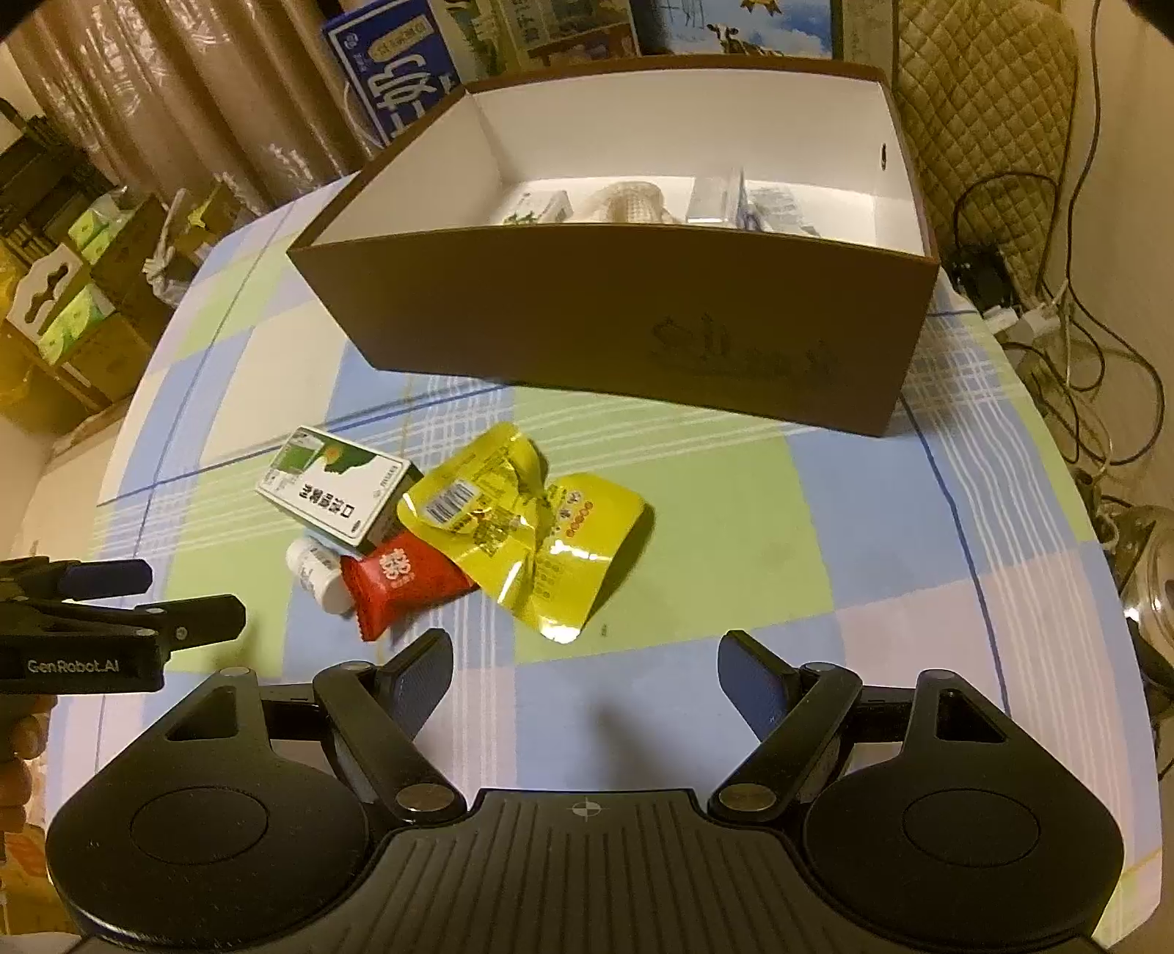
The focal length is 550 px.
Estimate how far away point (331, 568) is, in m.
0.27
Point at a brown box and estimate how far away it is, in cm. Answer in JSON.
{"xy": [776, 326], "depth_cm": 21.8}
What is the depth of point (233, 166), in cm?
121.2
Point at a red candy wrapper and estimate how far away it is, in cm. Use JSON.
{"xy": [405, 577], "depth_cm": 26.0}
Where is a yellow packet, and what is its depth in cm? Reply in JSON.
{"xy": [536, 548], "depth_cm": 25.5}
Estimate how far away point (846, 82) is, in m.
0.27
